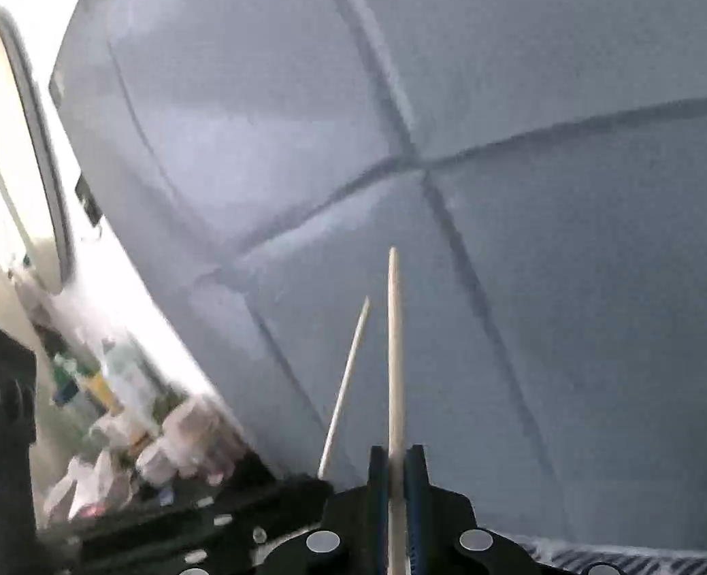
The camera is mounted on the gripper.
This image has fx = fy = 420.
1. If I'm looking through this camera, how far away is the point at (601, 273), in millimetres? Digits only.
157
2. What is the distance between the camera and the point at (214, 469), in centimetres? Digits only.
49.1
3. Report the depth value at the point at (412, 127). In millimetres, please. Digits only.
176
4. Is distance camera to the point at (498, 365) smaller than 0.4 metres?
yes
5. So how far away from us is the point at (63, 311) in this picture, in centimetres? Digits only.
78.1
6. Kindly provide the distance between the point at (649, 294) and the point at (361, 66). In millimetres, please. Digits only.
161
